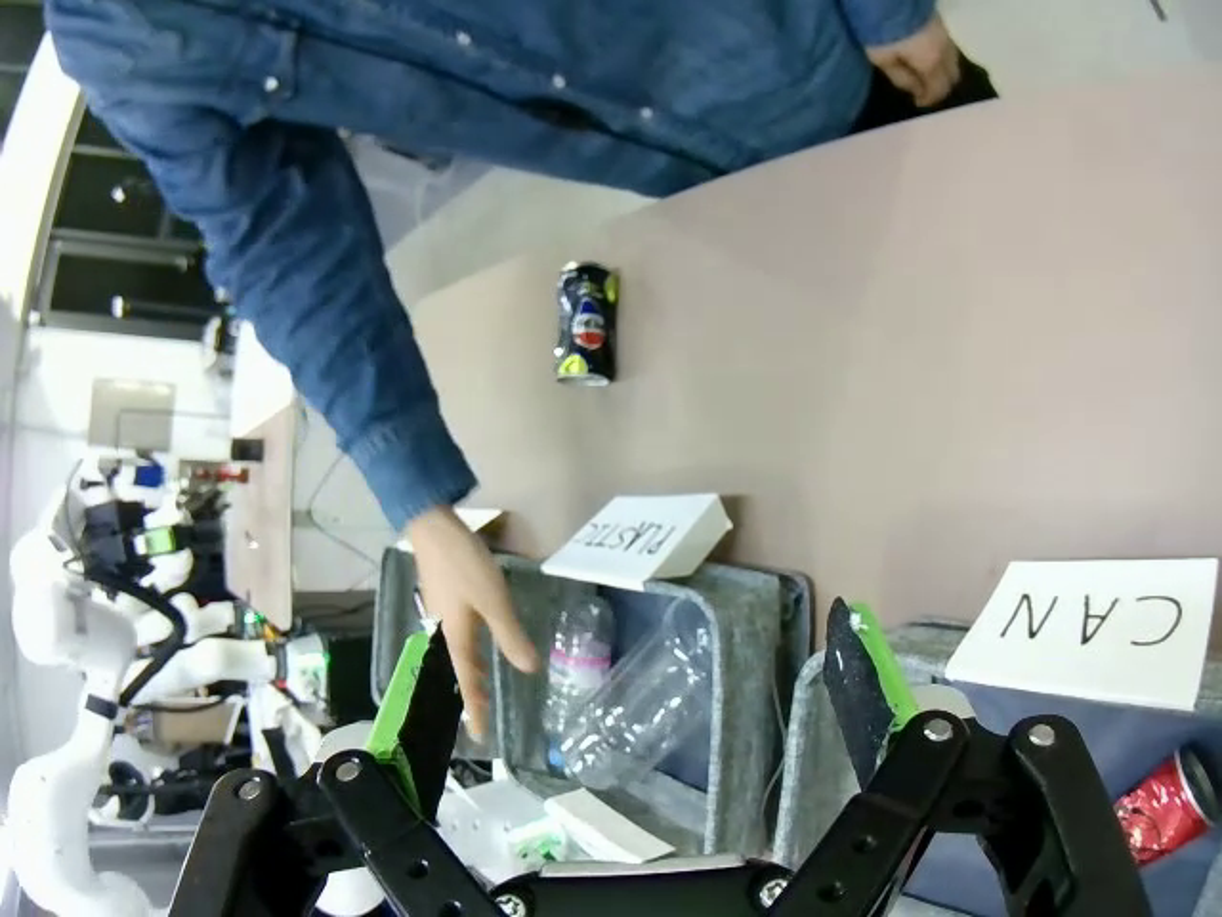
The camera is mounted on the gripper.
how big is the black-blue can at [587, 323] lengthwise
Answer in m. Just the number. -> 0.115
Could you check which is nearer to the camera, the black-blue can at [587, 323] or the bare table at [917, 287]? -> bare table
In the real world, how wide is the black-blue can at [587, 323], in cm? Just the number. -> 5.4
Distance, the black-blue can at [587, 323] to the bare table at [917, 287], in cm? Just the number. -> 31.2
